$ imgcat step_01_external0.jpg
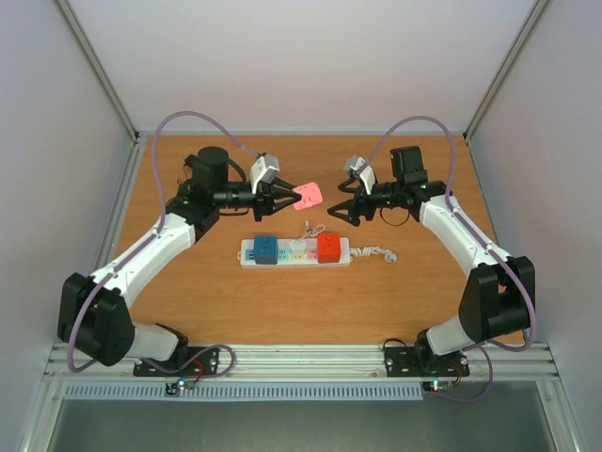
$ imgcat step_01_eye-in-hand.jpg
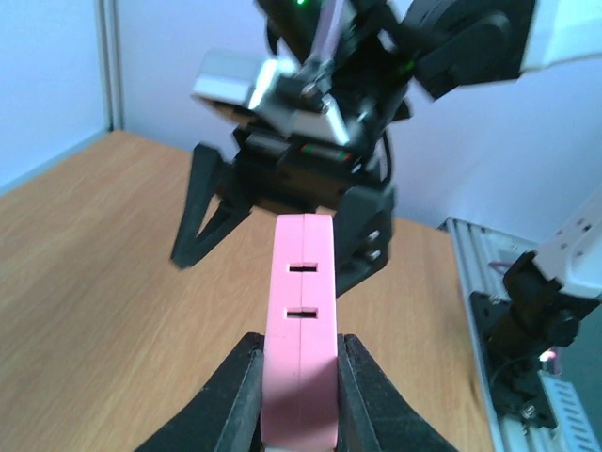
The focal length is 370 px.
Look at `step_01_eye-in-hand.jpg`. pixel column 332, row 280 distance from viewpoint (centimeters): 9
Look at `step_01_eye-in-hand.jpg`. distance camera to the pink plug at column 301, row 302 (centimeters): 9
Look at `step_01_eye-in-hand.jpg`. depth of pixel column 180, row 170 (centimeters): 68
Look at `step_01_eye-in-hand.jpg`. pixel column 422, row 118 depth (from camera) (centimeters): 65
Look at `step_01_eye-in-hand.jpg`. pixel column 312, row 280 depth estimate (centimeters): 9
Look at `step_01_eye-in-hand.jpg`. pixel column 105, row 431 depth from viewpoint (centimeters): 33
